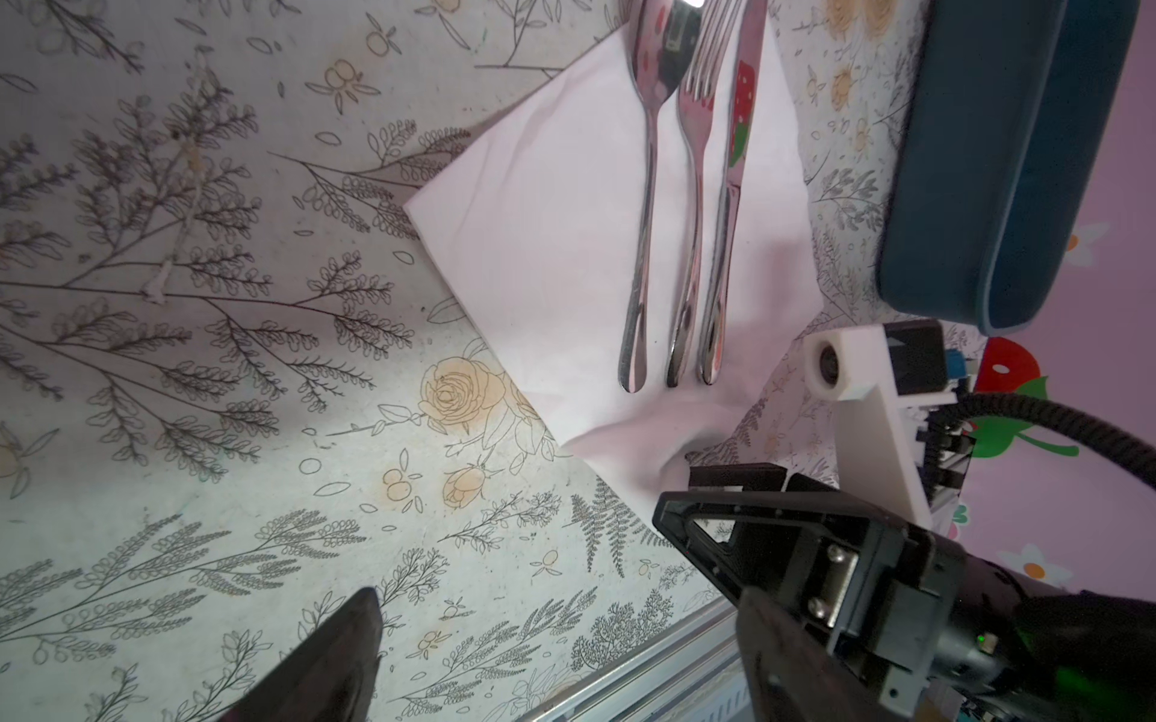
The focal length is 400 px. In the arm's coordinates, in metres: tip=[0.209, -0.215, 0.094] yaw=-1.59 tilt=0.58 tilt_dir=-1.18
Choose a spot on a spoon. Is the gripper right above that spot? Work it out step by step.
Spoon: at (660, 36)
Spot straight below the gripper: (448, 465)
Gap right in the picture: about 0.087 m
Gap up in the picture: about 0.154 m
Picture right, in the arm's axes = (cos(yaw), sin(yaw)) = (cos(-1.59), sin(-1.59)) = (-0.019, -1.000)
Picture up, in the arm's axes = (-sin(yaw), cos(yaw)) = (1.000, -0.019)
Move = gap right * picture right + gap up * picture up = 0.087 * (-0.019, -1.000) + 0.154 * (1.000, -0.019) = (0.152, -0.090) m
Target = tip + move = (0.209, -0.215) + (0.152, -0.090) = (0.361, -0.305) m
Distance to move = sqrt(0.152^2 + (-0.090)^2) = 0.177 m
Lined up (within 0.02 m)? 0.177 >= 0.02, so no
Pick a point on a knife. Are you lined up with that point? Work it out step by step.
Knife: at (748, 56)
Spot straight below the gripper: (448, 465)
Gap right in the picture: about 0.154 m
Gap up in the picture: about 0.166 m
Picture right, in the arm's axes = (cos(yaw), sin(yaw)) = (cos(-1.59), sin(-1.59)) = (-0.019, -1.000)
Picture up, in the arm's axes = (-sin(yaw), cos(yaw)) = (1.000, -0.019)
Move = gap right * picture right + gap up * picture up = 0.154 * (-0.019, -1.000) + 0.166 * (1.000, -0.019) = (0.163, -0.157) m
Target = tip + move = (0.209, -0.215) + (0.163, -0.157) = (0.372, -0.372) m
Distance to move = sqrt(0.163^2 + (-0.157)^2) = 0.226 m
Lined up (within 0.02 m)? 0.226 >= 0.02, so no
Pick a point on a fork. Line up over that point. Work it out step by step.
Fork: at (696, 91)
Spot straight below the gripper: (448, 465)
Gap right in the picture: about 0.122 m
Gap up in the picture: about 0.146 m
Picture right, in the arm's axes = (cos(yaw), sin(yaw)) = (cos(-1.59), sin(-1.59)) = (-0.019, -1.000)
Picture up, in the arm's axes = (-sin(yaw), cos(yaw)) = (1.000, -0.019)
Move = gap right * picture right + gap up * picture up = 0.122 * (-0.019, -1.000) + 0.146 * (1.000, -0.019) = (0.144, -0.125) m
Target = tip + move = (0.209, -0.215) + (0.144, -0.125) = (0.353, -0.340) m
Distance to move = sqrt(0.144^2 + (-0.125)^2) = 0.191 m
Lined up already (within 0.02 m)? 0.191 >= 0.02, so no
